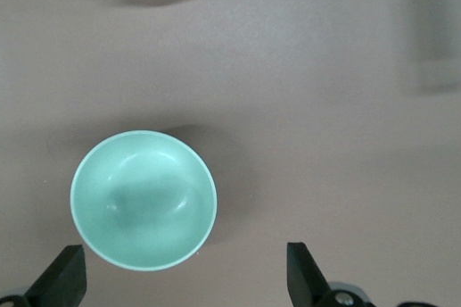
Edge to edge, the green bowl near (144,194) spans 13.6 centimetres.
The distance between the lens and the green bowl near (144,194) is 36.1 centimetres.
